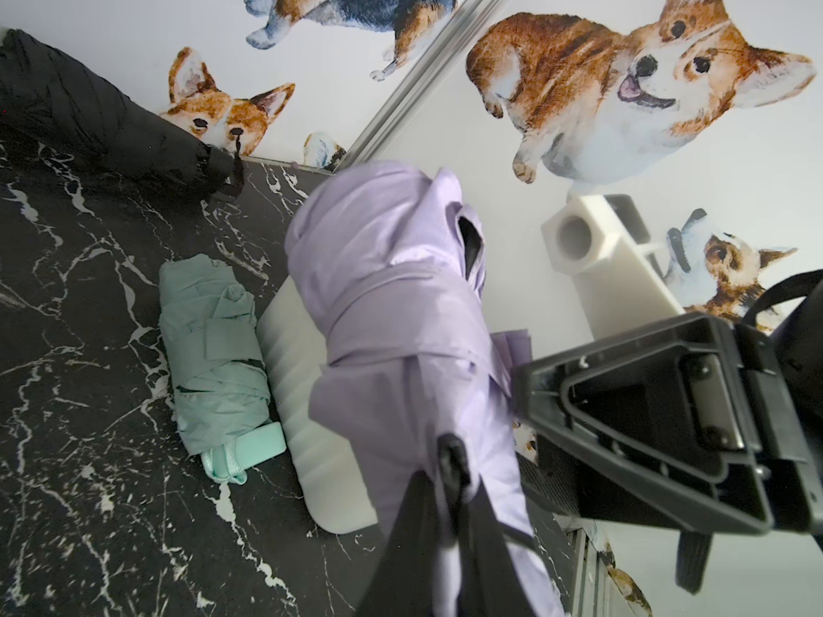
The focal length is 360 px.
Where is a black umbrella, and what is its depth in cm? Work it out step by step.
Pixel: (44, 92)
Edge pixels: (92, 162), (127, 96)
Span in the image = sqrt((127 - 92)**2 + (162 - 96)**2) = 75 px
Actual span ~ 6.0 cm
Depth = focal length * actual span / span in the image = 360 * 6.0 / 75 = 28.8 cm
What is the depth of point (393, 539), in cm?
7.0
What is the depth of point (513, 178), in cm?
58.1
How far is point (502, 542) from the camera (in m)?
0.069
